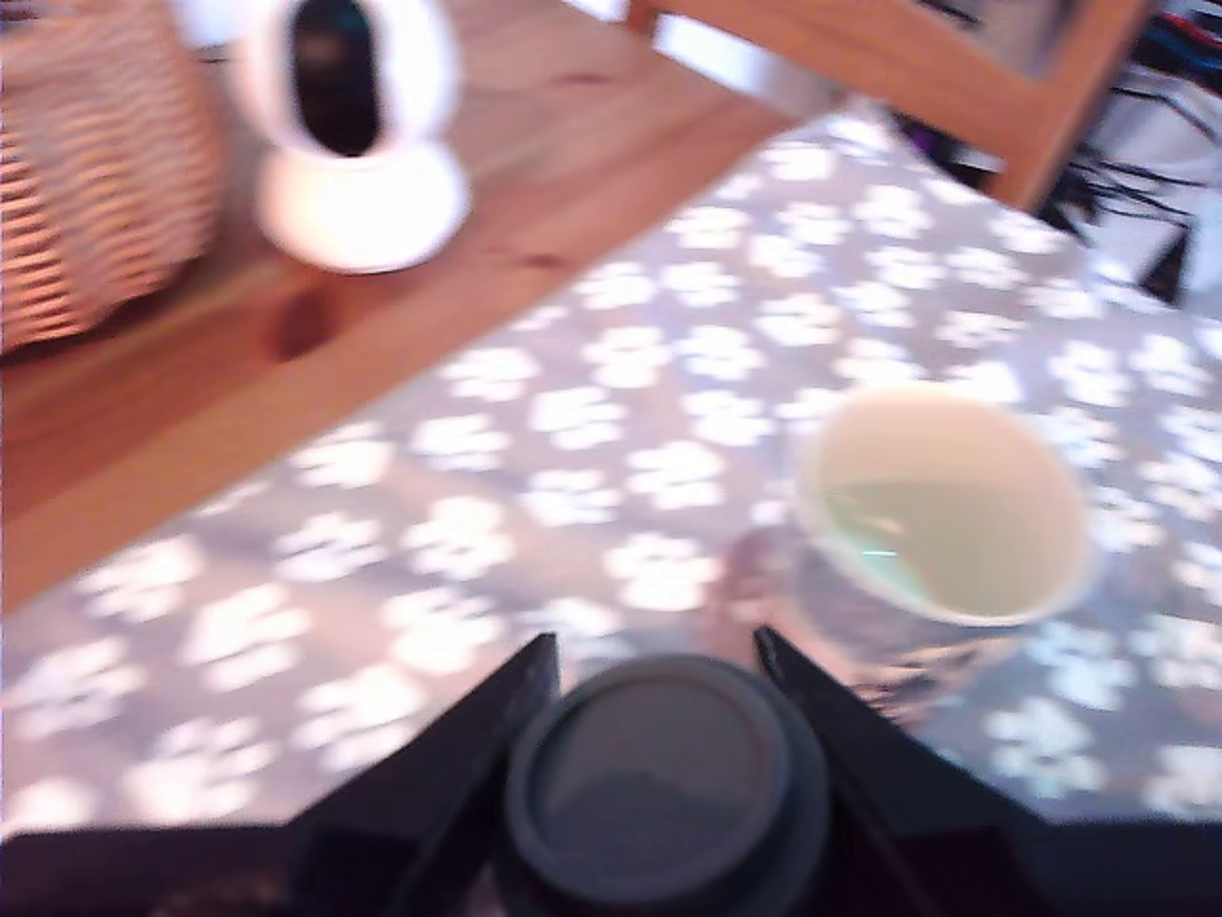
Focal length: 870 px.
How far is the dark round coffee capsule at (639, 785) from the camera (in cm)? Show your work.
Physical size ≈ 3.2 cm
Endpoints: (505, 785), (827, 785)
Apparent size = 827 - 505 = 322 px
Distance = focal length · physical size / apparent size = 870 · 3.2 / 322 = 8.6 cm
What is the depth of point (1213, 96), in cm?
137.5
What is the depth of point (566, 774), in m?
0.086
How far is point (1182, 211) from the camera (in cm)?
116.3
